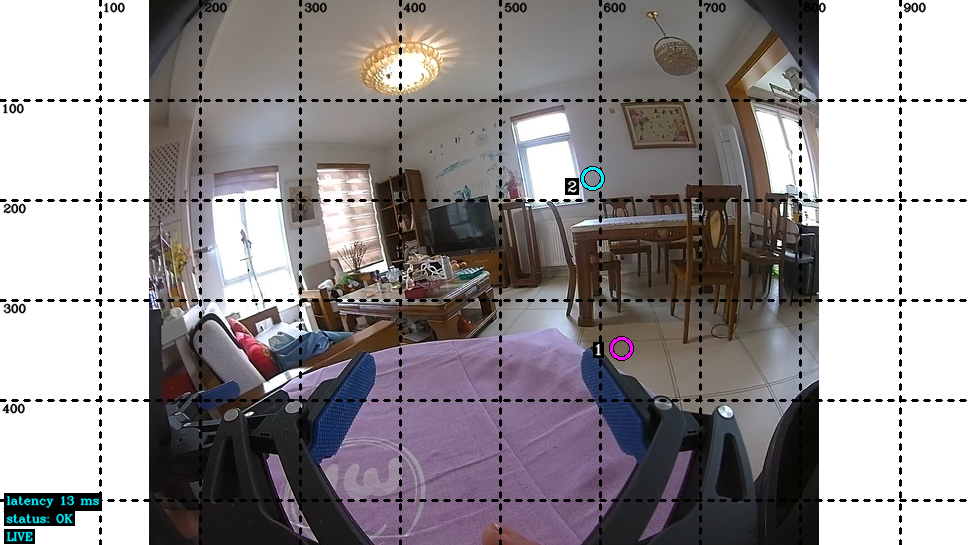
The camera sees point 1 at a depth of 1.4 meters.
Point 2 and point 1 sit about 2.2 meters from each other.
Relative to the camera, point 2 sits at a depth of 2.8 meters.
